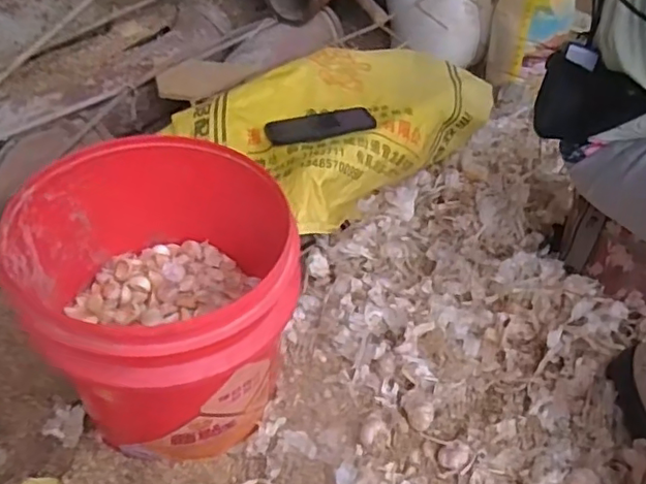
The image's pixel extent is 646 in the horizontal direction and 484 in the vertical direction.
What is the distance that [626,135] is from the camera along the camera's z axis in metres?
0.77

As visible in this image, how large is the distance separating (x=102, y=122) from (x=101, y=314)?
569mm

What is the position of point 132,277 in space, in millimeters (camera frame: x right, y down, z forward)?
(-253, 51, 860)

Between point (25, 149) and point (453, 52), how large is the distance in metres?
1.05

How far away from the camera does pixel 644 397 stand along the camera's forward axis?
82.9cm

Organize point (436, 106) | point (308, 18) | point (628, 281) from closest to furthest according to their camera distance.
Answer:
1. point (628, 281)
2. point (436, 106)
3. point (308, 18)

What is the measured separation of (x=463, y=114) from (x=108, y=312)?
0.68 m

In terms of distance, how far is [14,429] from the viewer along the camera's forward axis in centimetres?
93.9

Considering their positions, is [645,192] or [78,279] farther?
[78,279]

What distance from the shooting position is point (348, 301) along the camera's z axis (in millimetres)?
1024

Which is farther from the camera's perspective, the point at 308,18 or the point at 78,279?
the point at 308,18

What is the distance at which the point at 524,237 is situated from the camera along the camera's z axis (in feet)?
3.77

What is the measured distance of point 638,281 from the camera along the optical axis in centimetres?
97.0

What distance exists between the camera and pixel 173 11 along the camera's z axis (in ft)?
5.79

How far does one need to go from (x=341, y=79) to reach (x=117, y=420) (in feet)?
2.27

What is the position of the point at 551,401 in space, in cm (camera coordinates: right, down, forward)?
(35.2, 24.7, 87.0)

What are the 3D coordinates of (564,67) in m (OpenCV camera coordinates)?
(0.346, -0.248, 0.839)

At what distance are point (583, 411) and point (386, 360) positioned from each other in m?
0.33

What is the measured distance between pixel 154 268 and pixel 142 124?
21.93 inches

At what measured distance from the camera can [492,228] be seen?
1153mm

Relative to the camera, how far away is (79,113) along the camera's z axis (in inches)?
49.08

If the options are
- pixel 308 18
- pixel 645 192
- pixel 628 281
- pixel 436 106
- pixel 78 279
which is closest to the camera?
pixel 645 192
